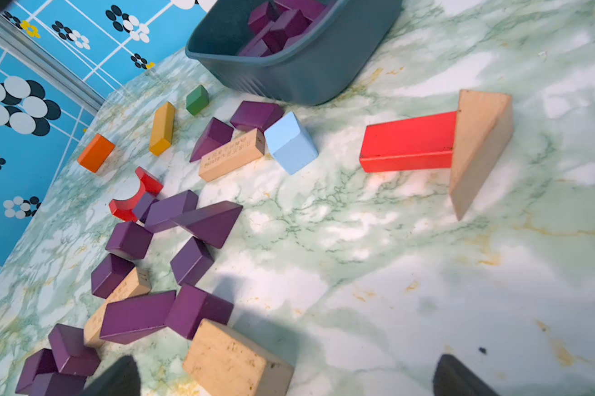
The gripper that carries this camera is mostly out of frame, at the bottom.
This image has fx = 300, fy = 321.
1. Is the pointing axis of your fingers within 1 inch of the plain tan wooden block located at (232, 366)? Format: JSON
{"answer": false}
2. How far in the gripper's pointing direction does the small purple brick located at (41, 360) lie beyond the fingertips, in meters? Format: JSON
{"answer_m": 0.123}
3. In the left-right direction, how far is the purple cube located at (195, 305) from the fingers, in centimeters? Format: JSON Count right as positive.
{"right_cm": -5.6}
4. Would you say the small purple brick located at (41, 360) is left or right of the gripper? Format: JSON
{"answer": "left"}
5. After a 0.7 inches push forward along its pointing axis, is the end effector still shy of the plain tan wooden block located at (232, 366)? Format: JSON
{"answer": true}
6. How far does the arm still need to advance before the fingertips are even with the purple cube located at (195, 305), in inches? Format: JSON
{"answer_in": 3.5}
